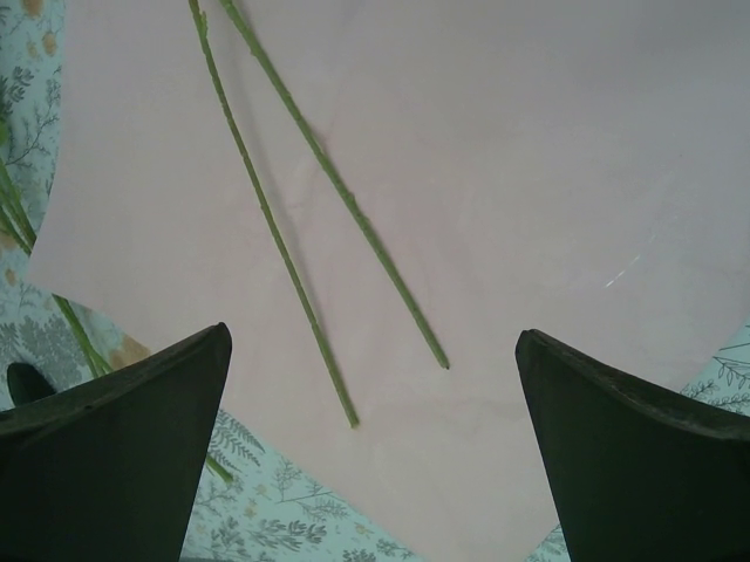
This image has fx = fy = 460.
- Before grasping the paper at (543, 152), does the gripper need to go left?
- No.
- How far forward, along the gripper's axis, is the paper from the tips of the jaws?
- Looks like 13.4 centimeters.
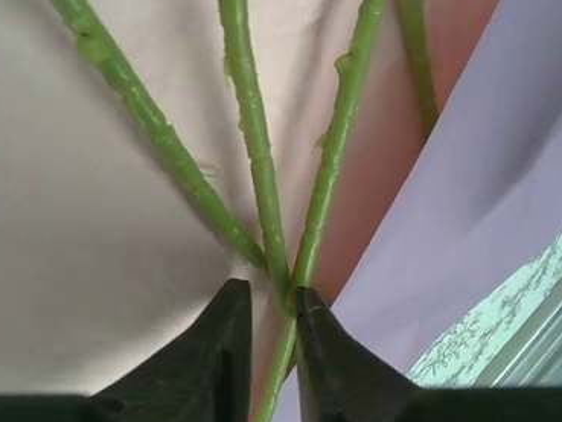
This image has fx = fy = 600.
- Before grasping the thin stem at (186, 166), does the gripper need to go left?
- Yes.
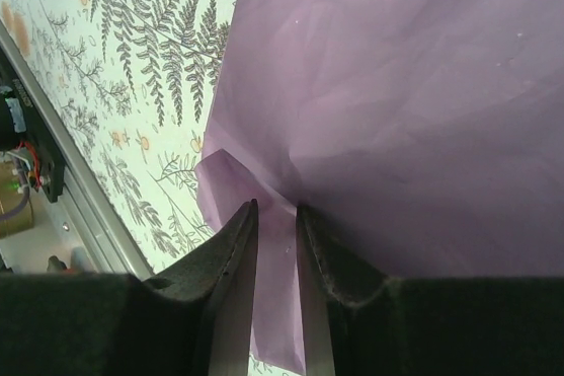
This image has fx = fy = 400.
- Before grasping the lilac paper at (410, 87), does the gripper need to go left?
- No.
